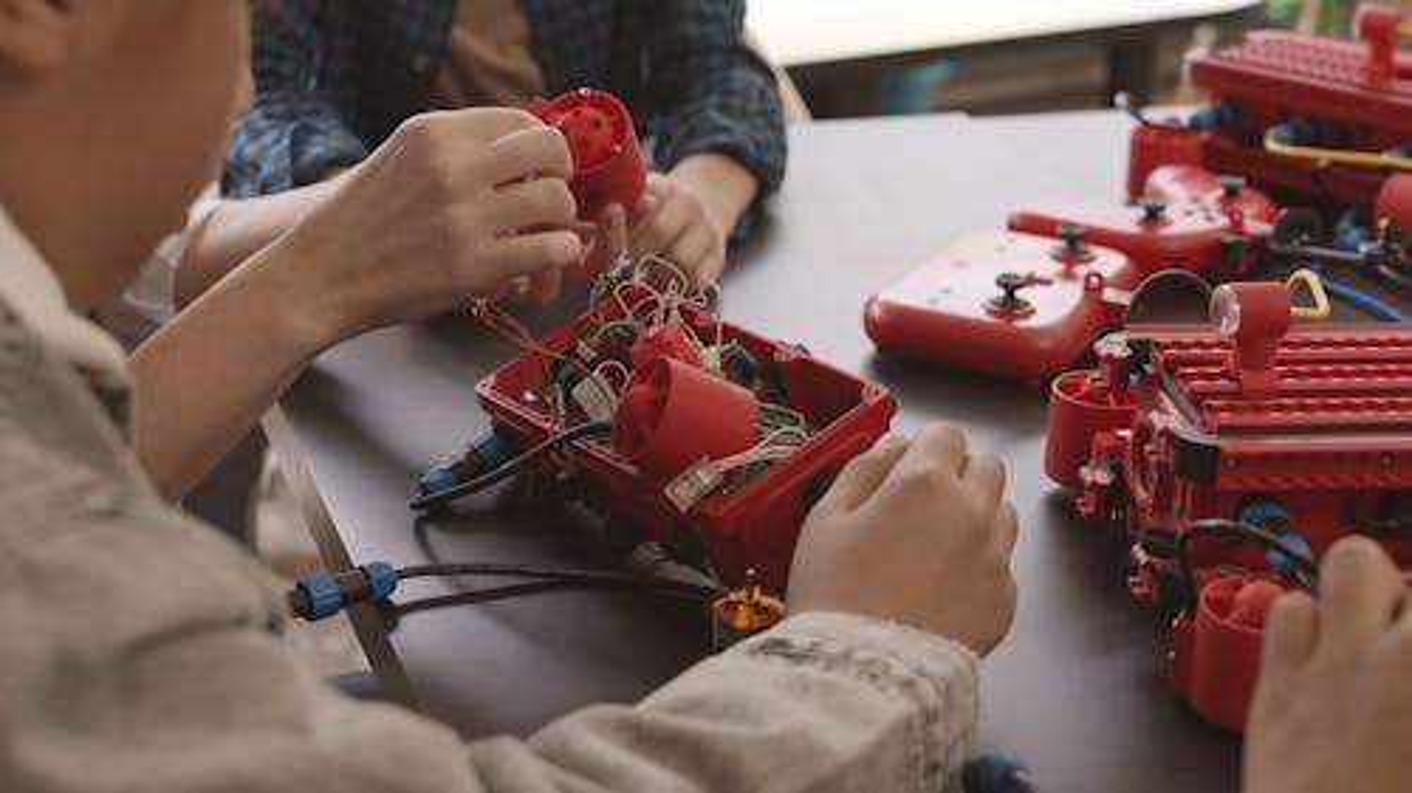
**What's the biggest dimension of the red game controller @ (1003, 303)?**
About 0.150 metres

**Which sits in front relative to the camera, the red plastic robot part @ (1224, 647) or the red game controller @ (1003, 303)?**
The red plastic robot part

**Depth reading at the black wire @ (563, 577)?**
About 1.138 metres

